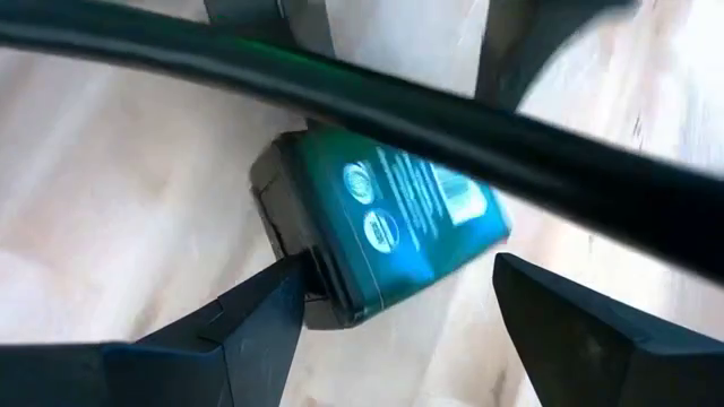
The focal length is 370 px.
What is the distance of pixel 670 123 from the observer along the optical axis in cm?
21.2

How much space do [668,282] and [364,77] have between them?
0.695ft

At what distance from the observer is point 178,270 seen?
0.467 feet

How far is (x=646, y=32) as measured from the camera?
0.730 feet

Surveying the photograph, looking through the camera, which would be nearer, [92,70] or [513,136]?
[513,136]

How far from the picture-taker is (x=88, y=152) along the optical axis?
0.145 m

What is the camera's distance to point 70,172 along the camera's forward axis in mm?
142

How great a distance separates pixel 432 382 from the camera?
0.505 ft

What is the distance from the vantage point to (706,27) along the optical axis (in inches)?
9.21

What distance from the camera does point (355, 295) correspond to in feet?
0.301

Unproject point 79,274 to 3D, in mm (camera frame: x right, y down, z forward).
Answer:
(-108, 26, 135)

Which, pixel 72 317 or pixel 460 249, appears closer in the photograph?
pixel 460 249

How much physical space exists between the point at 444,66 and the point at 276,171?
12.4 centimetres

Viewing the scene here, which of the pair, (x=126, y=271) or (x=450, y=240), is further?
(x=126, y=271)

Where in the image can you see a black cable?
(373, 96)

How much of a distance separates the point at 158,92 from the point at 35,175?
0.183 ft

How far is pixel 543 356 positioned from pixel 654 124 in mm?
196

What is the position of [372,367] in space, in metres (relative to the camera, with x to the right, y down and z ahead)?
(0.002, 0.067, 0.150)
